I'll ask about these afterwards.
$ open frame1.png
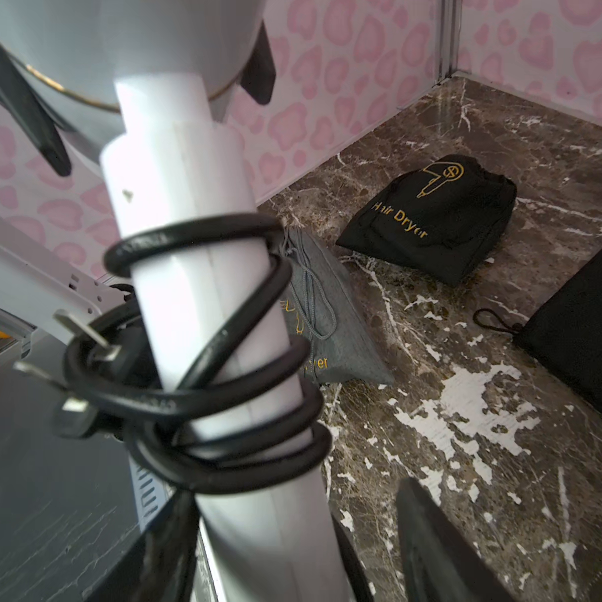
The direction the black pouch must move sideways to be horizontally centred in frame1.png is left.
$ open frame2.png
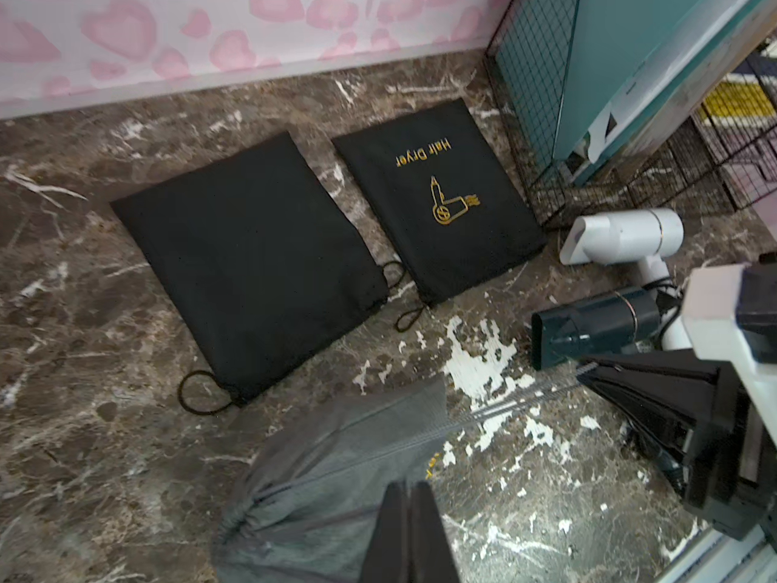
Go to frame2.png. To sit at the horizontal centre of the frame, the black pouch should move right.
